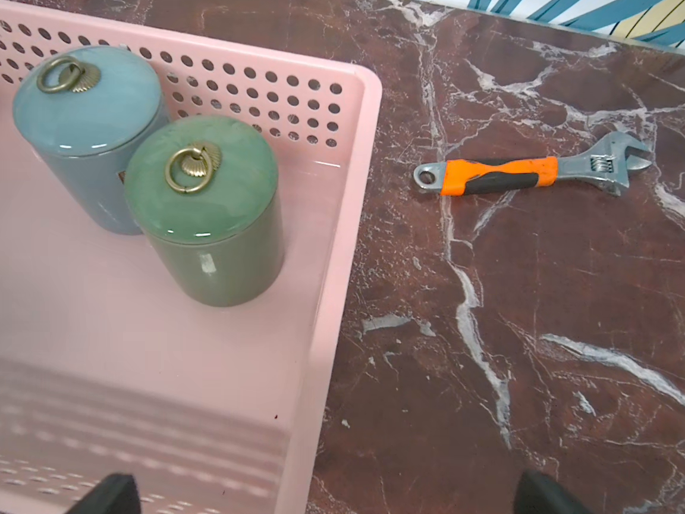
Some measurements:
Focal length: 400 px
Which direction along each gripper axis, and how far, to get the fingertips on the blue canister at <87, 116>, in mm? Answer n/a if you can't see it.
left 131 millimeters, up 58 millimeters and forward 164 millimeters

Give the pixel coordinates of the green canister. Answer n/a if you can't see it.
<203, 191>

